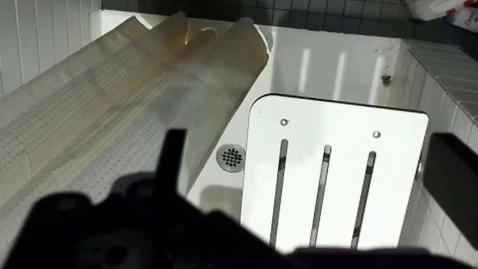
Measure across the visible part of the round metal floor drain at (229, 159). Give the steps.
Actual size ~ 11.0 cm
Endpoints: (229, 172), (231, 143)
Apparent size = sqrt((231 - 229)**2 + (172 - 143)**2) = 29 px
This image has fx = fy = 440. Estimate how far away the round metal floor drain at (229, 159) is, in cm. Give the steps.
Distance = focal length * actual size / apparent size = 440 * 11.0 / 29 = 166.9 cm
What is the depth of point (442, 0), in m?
1.023
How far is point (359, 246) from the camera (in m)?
0.980
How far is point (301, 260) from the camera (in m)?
0.090
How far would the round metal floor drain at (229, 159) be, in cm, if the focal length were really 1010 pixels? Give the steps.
Distance = focal length * actual size / apparent size = 1010 * 11.0 / 29 = 383.1 cm
